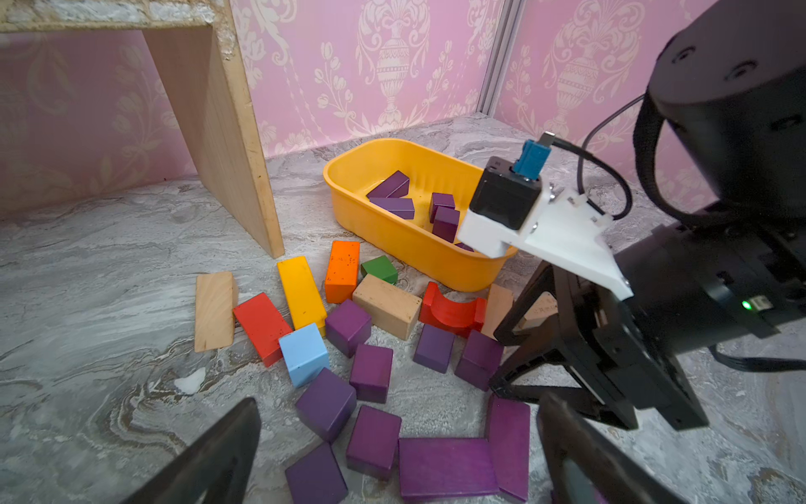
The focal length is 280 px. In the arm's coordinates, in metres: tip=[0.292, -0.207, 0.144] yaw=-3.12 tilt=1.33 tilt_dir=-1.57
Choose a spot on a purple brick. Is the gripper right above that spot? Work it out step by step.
Purple brick: pixel (376, 431)
Going straight down, the gripper lands at: (377, 499)
Offset right in the picture ≈ -0.004 m
Offset up in the picture ≈ 0.027 m
Picture right, in the arm's axes = (cos(yaw), sin(yaw)) = (cos(-3.12), sin(-3.12)) = (-1.000, -0.022)
Picture up, in the arm's axes = (-sin(yaw), cos(yaw)) = (0.022, -1.000)
Move = offset right × picture right + offset up × picture up = -0.004 × (-1.000, -0.022) + 0.027 × (0.022, -1.000) = (0.005, -0.027) m
Target = tip + move = (0.292, -0.207) + (0.005, -0.027) = (0.297, -0.234) m
Length of the move = √(0.005² + (-0.027)²) = 0.027 m
Lined up (within 0.02 m)? 0.027 ≥ 0.02, so no
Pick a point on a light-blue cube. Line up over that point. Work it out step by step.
Light-blue cube: pixel (303, 349)
Going straight down, the gripper lands at: (377, 499)
Offset right in the picture ≈ -0.063 m
Offset up in the picture ≈ 0.078 m
Picture right, in the arm's axes = (cos(yaw), sin(yaw)) = (cos(-3.12), sin(-3.12)) = (-1.000, -0.022)
Picture up, in the arm's axes = (-sin(yaw), cos(yaw)) = (0.022, -1.000)
Move = offset right × picture right + offset up × picture up = -0.063 × (-1.000, -0.022) + 0.078 × (0.022, -1.000) = (0.065, -0.077) m
Target = tip + move = (0.292, -0.207) + (0.065, -0.077) = (0.357, -0.284) m
Length of the move = √(0.065² + (-0.077)²) = 0.101 m
Lined up before moving (within 0.02 m)? 0.101 ≥ 0.02, so no
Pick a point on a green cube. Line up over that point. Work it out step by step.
Green cube: pixel (379, 266)
Going straight down, the gripper lands at: (377, 499)
Offset right in the picture ≈ -0.010 m
Offset up in the picture ≈ 0.180 m
Picture right, in the arm's axes = (cos(yaw), sin(yaw)) = (cos(-3.12), sin(-3.12)) = (-1.000, -0.022)
Picture up, in the arm's axes = (-sin(yaw), cos(yaw)) = (0.022, -1.000)
Move = offset right × picture right + offset up × picture up = -0.010 × (-1.000, -0.022) + 0.180 × (0.022, -1.000) = (0.014, -0.180) m
Target = tip + move = (0.292, -0.207) + (0.014, -0.180) = (0.306, -0.387) m
Length of the move = √(0.014² + (-0.180)²) = 0.181 m
Lined up before moving (within 0.02 m)? 0.181 ≥ 0.02, so no
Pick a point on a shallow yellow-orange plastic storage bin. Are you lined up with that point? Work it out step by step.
Shallow yellow-orange plastic storage bin: pixel (466, 270)
Going straight down, the gripper lands at: (377, 499)
Offset right in the picture ≈ 0.073 m
Offset up in the picture ≈ 0.154 m
Picture right, in the arm's axes = (cos(yaw), sin(yaw)) = (cos(-3.12), sin(-3.12)) = (-1.000, -0.022)
Picture up, in the arm's axes = (-sin(yaw), cos(yaw)) = (0.022, -1.000)
Move = offset right × picture right + offset up × picture up = 0.073 × (-1.000, -0.022) + 0.154 × (0.022, -1.000) = (-0.070, -0.156) m
Target = tip + move = (0.292, -0.207) + (-0.070, -0.156) = (0.222, -0.363) m
Length of the move = √((-0.070)² + (-0.156)²) = 0.171 m
Lined up (within 0.02 m)? 0.171 ≥ 0.02, so no
